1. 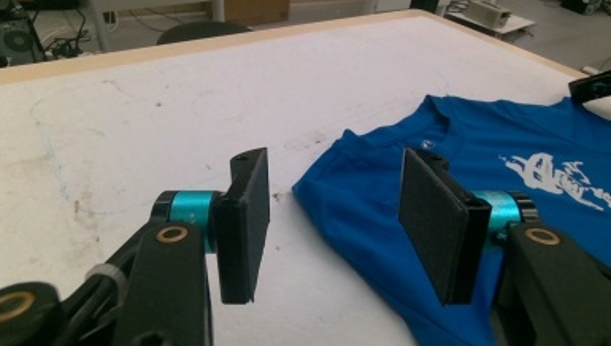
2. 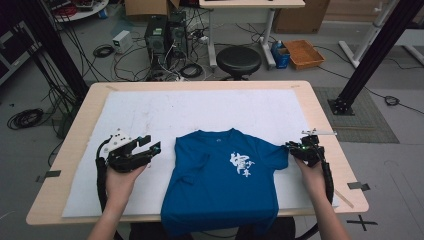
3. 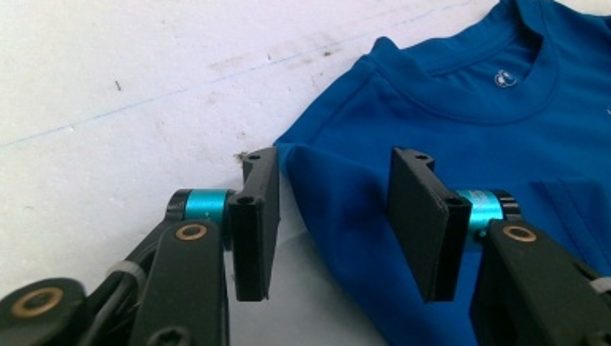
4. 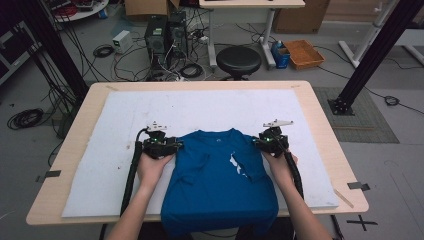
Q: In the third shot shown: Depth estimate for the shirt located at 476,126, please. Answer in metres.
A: Approx. 0.159 metres
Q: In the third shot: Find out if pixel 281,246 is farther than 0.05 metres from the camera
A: Yes
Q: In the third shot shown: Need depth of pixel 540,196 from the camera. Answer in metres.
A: Approx. 0.146 metres
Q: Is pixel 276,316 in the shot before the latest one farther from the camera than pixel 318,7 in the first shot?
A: No
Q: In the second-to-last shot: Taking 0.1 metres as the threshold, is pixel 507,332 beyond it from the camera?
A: No
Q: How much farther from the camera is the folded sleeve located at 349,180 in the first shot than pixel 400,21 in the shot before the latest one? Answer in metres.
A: 0.062 metres
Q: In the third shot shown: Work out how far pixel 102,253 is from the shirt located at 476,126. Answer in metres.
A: Approx. 0.157 metres
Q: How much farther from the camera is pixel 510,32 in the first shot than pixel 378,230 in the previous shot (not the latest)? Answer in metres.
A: 2.664 metres
